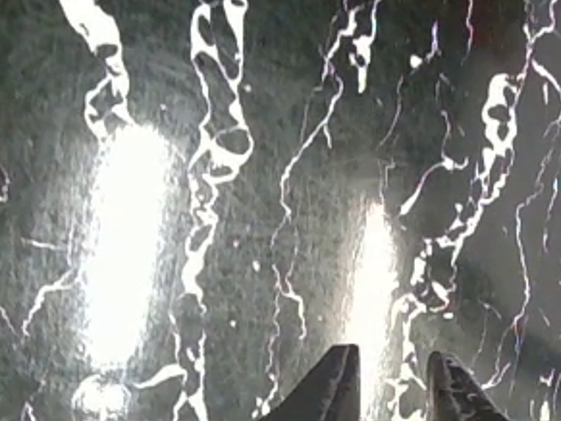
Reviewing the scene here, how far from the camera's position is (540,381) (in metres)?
0.45

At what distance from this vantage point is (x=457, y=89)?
0.40 meters

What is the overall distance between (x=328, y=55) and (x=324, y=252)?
97 millimetres

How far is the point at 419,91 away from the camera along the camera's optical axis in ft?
1.29

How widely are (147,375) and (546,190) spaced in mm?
249

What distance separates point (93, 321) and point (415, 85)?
0.20m

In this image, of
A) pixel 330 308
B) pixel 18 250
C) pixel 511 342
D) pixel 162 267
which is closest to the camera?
pixel 18 250

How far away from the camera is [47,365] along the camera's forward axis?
342 millimetres

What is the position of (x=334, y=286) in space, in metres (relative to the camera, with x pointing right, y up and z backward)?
(0.028, -0.040, -0.390)

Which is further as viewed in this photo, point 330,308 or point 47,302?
point 330,308

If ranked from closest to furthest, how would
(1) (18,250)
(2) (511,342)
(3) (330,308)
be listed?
1. (1) (18,250)
2. (3) (330,308)
3. (2) (511,342)

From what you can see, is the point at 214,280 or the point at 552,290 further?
the point at 552,290

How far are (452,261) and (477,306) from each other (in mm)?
34

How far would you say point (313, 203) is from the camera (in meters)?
0.38

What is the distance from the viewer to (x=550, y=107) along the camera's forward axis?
428mm

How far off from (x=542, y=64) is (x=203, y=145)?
20.4 centimetres

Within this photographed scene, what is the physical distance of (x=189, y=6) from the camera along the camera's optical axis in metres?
0.34

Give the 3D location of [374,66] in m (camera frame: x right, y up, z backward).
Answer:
(0.048, 0.072, -0.383)

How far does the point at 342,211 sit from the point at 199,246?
0.246ft

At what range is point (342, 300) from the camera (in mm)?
393

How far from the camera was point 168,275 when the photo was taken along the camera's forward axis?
1.171 ft

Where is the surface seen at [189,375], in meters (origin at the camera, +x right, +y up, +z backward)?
(-0.043, -0.079, -0.367)

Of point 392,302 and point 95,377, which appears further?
point 392,302
